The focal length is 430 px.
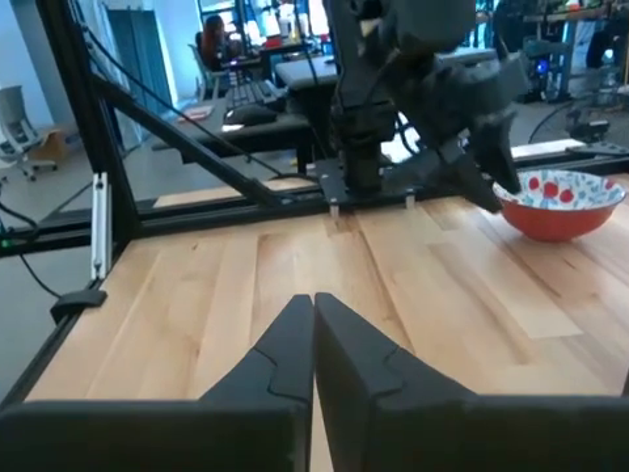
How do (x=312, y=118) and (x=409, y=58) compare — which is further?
(x=312, y=118)

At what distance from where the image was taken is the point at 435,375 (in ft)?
0.221

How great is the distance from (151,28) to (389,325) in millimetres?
5056

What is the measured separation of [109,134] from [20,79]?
4.589 meters

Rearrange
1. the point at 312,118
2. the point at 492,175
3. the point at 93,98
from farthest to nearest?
the point at 312,118 > the point at 93,98 > the point at 492,175

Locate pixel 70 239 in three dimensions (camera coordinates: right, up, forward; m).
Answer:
(-0.364, -0.005, 0.598)

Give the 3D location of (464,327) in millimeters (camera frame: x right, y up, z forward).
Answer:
(126, -77, 374)

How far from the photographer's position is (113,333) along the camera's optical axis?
1.332 feet

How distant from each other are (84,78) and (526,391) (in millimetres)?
570

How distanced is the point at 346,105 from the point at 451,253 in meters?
0.228

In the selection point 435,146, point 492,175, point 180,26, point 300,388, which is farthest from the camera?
point 180,26

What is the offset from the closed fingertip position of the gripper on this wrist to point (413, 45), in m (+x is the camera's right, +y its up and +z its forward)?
(0.078, 0.170, 0.237)

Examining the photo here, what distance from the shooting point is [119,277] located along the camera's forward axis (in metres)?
0.510

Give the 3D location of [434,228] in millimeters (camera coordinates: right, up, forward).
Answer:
(146, 9, 542)

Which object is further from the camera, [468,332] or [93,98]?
[93,98]

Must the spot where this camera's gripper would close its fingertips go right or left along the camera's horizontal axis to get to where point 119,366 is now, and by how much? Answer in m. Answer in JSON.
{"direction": "left", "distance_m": 0.174}

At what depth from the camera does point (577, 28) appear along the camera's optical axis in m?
4.155

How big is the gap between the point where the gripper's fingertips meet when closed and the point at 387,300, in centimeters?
31.9

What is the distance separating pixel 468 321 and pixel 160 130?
1.451 ft

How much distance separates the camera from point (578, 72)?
4.262m

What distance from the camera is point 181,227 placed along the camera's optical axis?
2.000 ft

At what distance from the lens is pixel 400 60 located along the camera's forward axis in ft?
1.296

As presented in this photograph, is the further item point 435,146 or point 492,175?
point 492,175

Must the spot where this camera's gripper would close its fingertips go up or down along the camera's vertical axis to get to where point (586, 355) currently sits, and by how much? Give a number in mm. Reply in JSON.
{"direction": "down", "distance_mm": 70}

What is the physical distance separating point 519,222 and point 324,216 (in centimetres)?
24.2

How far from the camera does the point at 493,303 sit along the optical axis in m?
0.400

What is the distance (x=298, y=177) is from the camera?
722mm
